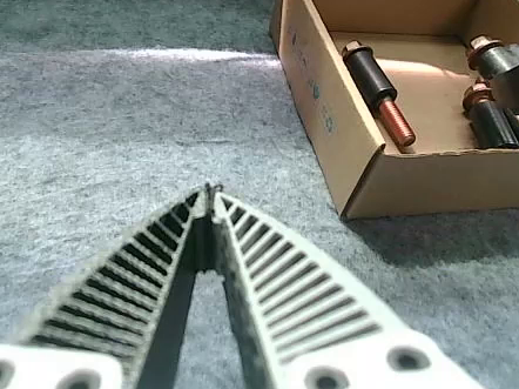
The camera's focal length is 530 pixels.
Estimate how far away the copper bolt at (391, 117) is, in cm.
30.6
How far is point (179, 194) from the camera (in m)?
0.244
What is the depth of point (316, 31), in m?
0.272
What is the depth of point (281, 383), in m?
0.073
